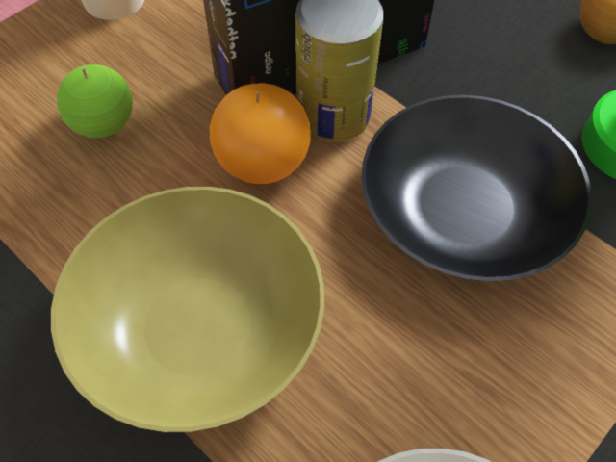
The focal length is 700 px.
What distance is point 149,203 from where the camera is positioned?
51.9 cm

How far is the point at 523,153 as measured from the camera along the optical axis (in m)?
0.587

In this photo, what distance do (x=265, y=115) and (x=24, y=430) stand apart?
28.1 cm

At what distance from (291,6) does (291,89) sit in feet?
0.305

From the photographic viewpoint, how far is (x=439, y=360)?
0.505m

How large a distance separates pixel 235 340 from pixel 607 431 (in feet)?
0.876

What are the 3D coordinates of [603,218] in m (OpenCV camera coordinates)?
(0.243, -0.010, 0.572)

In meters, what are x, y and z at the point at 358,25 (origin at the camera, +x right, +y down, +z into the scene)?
(0.037, -0.152, 0.514)

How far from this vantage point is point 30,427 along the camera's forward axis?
1.565 ft

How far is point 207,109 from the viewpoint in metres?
0.631

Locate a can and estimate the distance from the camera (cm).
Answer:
(337, 64), 52.8 cm

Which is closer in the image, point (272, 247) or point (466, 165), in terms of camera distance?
point (272, 247)

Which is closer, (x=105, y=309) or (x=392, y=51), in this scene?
(x=105, y=309)

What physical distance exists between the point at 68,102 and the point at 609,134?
1.459ft

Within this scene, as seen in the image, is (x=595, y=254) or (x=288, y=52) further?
(x=288, y=52)

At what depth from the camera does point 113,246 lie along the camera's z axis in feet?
1.688

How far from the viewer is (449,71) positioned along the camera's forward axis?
659 millimetres

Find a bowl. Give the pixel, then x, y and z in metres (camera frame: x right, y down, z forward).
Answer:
(476, 188), at (0.141, -0.036, 0.582)

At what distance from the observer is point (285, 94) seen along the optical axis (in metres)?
0.548
